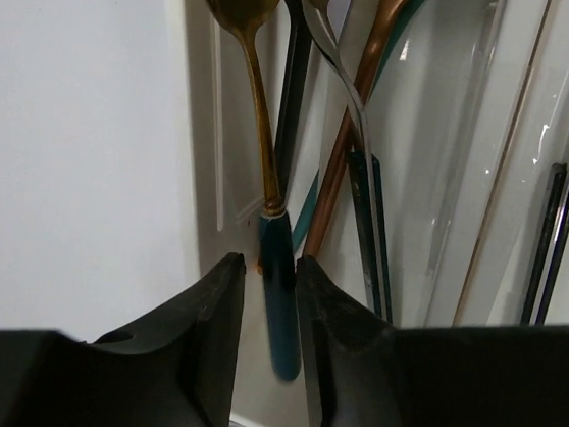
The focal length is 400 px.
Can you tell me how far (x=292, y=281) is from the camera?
13.6cm

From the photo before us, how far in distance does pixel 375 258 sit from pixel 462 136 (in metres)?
0.056

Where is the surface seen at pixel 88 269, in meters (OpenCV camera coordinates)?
(-0.140, 0.040, 0.282)

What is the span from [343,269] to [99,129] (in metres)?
0.155

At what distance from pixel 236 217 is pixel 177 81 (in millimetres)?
64

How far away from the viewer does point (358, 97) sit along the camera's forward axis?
122 millimetres

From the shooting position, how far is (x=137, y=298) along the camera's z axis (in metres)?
0.275

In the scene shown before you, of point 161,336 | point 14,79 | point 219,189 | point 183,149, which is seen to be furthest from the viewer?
point 14,79

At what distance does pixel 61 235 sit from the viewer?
0.278m

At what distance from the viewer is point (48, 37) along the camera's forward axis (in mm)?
210

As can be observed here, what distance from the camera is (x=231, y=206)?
0.163 metres

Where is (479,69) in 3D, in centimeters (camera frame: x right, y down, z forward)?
(6.7, -4.9, 13.6)

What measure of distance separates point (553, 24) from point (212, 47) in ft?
0.301

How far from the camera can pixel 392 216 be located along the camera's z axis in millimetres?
172

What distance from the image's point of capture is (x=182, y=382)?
0.065 meters

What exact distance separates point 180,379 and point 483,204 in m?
0.082

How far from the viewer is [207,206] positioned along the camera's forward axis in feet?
0.479

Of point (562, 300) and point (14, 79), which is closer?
point (562, 300)

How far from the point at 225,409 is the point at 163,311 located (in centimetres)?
3.7

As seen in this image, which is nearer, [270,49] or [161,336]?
[161,336]

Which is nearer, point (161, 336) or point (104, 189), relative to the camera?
point (161, 336)

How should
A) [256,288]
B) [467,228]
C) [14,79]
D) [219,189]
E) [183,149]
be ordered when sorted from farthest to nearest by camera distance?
[14,79] > [256,288] > [219,189] > [183,149] > [467,228]

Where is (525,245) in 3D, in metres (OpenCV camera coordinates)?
(0.092, 0.012, 0.151)
